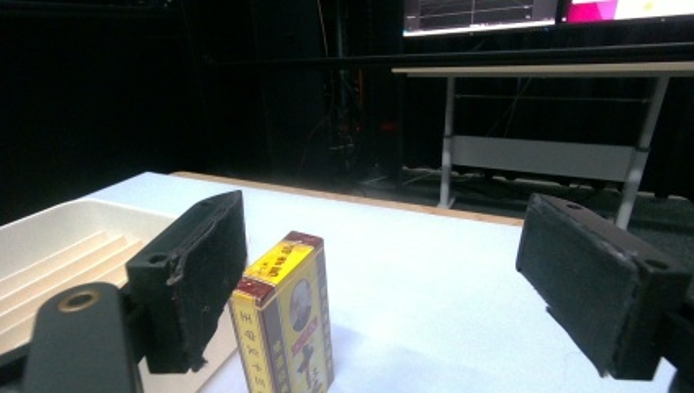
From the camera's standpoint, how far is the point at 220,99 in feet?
4.012

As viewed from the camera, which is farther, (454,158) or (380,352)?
(454,158)

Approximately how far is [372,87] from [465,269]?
162.9cm

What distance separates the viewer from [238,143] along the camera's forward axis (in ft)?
4.401

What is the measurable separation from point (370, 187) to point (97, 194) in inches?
59.95

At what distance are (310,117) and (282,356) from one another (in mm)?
1610

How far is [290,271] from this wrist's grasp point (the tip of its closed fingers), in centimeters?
8.7

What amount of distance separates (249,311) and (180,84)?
1.125 m

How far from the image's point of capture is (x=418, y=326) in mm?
303

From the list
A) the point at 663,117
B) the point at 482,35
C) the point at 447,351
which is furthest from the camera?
the point at 482,35

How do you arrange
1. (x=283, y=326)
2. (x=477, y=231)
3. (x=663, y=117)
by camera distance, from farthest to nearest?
(x=663, y=117), (x=477, y=231), (x=283, y=326)

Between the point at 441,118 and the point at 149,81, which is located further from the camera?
the point at 441,118

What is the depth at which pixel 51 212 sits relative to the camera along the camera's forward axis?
1.116 ft

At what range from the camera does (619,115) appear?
1508 mm

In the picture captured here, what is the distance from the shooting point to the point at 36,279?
0.955 feet

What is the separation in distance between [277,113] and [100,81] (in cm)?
68.8

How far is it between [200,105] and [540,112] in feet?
4.779

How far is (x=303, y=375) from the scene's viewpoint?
215 millimetres

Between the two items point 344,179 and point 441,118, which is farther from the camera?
point 344,179

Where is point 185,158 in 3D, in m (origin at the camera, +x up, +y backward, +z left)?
(0.126, -1.171, 0.530)

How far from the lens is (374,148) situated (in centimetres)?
199.2

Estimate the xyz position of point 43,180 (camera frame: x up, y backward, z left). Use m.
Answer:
(0.035, -0.824, 0.708)

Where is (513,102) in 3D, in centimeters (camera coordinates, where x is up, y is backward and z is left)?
(44.0, -166.3, -78.2)

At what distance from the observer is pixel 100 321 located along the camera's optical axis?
5.4 centimetres

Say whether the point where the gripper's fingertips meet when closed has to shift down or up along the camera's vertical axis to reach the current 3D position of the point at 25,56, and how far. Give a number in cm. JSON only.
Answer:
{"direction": "up", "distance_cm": 30.6}

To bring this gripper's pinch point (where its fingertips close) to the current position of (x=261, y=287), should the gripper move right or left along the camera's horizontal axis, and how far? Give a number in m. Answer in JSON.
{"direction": "left", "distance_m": 0.050}

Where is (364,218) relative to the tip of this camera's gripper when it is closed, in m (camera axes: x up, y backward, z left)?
(-0.024, -0.374, -0.015)
